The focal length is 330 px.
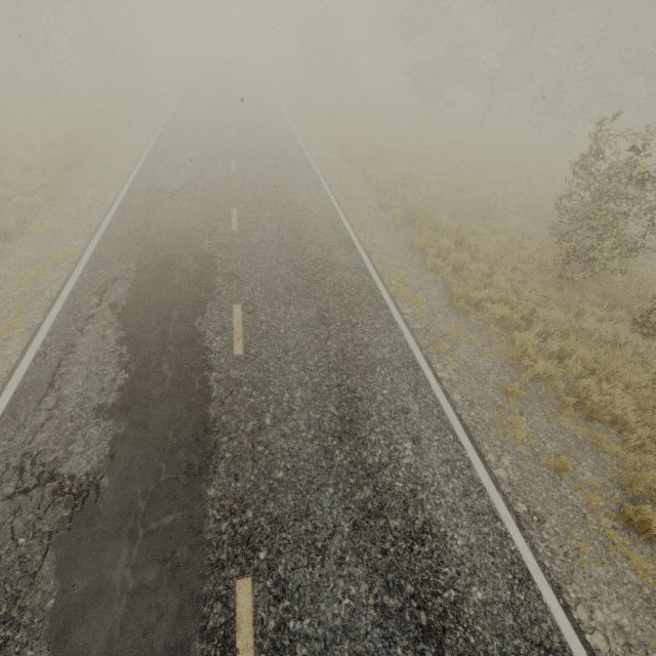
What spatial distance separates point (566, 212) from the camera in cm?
970

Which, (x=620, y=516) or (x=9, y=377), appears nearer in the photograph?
(x=620, y=516)

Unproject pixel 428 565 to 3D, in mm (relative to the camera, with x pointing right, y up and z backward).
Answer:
(1260, -2962, -4094)

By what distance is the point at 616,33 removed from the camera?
17.7 m

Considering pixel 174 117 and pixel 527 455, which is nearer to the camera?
pixel 527 455

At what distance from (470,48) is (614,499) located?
3241 cm

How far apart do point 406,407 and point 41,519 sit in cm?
532

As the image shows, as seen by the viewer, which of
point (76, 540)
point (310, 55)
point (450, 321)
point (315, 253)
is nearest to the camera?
point (76, 540)

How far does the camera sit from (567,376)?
7.09 metres

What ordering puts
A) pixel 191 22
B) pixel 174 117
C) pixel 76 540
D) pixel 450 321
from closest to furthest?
pixel 76 540 < pixel 450 321 < pixel 174 117 < pixel 191 22

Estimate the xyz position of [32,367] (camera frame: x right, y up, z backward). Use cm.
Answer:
(-515, -69, -571)

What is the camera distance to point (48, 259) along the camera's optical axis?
824 cm

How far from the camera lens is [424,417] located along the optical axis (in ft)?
18.8

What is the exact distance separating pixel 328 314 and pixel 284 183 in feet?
25.7

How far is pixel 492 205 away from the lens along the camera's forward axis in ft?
45.9

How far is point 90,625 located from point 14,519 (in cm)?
170

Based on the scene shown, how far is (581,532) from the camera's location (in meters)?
4.78

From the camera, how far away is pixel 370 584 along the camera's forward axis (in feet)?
12.7

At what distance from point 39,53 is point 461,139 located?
24.5 m

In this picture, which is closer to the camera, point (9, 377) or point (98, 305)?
point (9, 377)

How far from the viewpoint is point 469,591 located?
3.95 meters

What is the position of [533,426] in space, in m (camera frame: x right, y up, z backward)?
(3.78, -1.82, -6.04)
